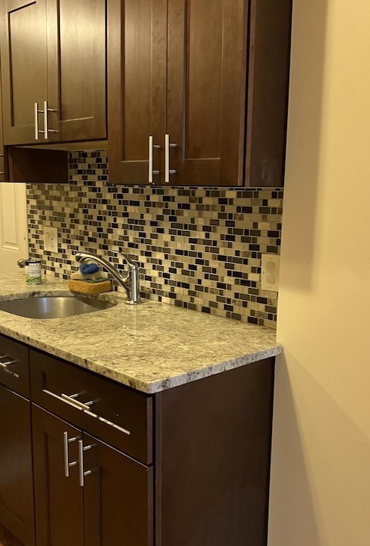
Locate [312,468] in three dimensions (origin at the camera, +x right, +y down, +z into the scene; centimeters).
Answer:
(38, 58, 156)

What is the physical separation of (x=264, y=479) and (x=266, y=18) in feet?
4.44

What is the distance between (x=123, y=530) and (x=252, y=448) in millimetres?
449

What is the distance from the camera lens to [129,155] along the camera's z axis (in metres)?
1.74

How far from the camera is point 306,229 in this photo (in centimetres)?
153

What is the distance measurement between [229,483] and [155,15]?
4.61 ft

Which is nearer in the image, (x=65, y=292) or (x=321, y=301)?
(x=321, y=301)

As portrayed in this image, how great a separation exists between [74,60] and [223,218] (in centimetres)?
77

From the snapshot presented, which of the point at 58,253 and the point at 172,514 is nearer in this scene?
the point at 172,514

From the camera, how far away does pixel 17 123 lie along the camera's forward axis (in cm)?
223

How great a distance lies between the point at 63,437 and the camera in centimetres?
159

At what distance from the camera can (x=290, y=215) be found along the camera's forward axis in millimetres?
1564

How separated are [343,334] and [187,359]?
1.42ft

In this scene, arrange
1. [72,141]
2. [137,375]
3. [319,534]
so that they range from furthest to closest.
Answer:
[72,141] > [319,534] > [137,375]

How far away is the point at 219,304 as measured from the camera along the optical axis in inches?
76.8

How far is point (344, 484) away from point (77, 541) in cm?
81

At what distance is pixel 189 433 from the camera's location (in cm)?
140

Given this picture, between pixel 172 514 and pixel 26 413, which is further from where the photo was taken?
pixel 26 413

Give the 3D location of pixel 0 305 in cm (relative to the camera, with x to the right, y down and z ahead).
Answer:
(-79, 14, 228)

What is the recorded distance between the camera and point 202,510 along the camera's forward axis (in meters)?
1.47

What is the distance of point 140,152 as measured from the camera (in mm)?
1700

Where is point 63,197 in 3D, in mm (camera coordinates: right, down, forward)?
(-618, -380, 2701)

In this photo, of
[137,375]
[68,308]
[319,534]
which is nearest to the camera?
[137,375]
